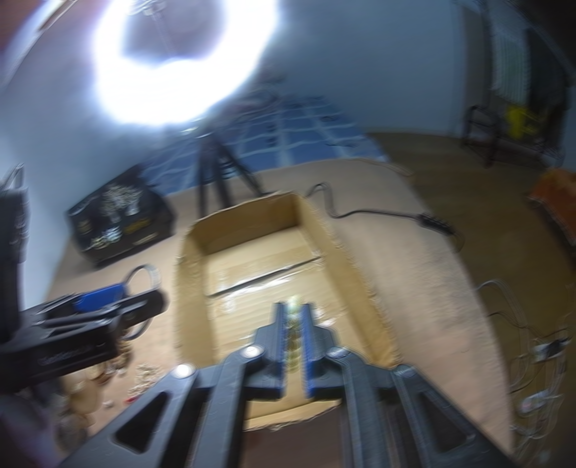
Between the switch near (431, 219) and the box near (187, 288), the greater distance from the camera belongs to the switch.
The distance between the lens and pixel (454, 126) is 1280 mm.
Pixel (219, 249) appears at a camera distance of 325 mm.
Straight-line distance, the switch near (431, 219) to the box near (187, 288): 369 mm.
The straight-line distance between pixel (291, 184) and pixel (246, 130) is 543 mm.
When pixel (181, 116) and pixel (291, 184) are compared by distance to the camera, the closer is pixel (181, 116).
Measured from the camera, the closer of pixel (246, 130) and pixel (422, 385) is pixel (422, 385).
